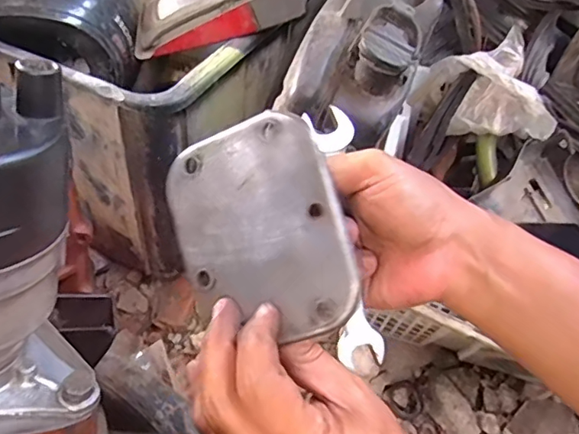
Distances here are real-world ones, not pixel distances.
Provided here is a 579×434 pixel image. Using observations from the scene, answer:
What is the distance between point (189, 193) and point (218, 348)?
8.5cm

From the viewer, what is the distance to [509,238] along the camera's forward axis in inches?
10.99

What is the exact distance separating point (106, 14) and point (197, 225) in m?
0.506

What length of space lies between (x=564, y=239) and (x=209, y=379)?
1.729ft

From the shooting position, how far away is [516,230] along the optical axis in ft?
0.923

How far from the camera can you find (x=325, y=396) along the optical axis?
26.3 centimetres

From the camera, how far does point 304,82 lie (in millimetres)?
523

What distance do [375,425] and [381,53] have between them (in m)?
0.353

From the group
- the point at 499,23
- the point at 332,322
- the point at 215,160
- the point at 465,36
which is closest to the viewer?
the point at 332,322

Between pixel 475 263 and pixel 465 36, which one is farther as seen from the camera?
pixel 465 36

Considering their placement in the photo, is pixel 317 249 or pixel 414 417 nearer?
pixel 317 249

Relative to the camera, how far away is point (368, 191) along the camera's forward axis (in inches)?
10.65

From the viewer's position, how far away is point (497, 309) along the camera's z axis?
0.902 ft

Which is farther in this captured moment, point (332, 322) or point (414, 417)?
point (414, 417)

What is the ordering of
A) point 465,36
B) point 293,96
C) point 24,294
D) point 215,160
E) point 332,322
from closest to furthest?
1. point 24,294
2. point 332,322
3. point 215,160
4. point 293,96
5. point 465,36

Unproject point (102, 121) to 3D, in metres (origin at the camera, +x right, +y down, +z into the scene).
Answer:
(-0.223, -0.115, 0.639)

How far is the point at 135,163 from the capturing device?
659mm

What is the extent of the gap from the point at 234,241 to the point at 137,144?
40.2 centimetres

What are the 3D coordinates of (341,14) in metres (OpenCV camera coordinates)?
(0.057, -0.219, 0.557)

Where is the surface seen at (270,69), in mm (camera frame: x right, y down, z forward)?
(-29, -230, 807)

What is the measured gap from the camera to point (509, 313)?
273 millimetres

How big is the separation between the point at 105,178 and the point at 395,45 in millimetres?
420

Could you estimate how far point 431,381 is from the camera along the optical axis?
28.63 inches
